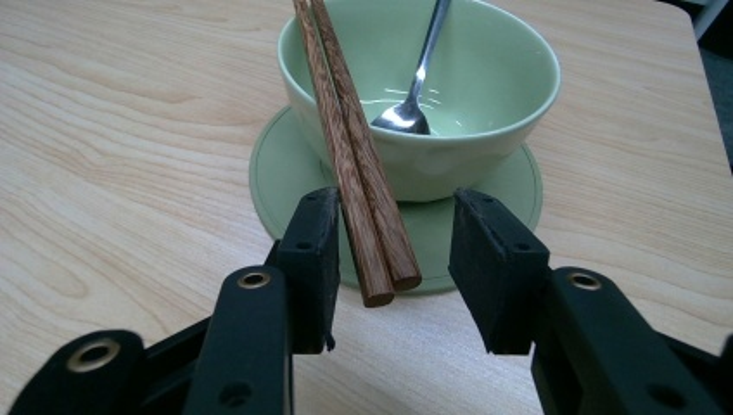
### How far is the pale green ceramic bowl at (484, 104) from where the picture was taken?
Around 0.207 m

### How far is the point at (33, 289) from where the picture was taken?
Around 0.160 m

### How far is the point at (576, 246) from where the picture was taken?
Around 0.186 m

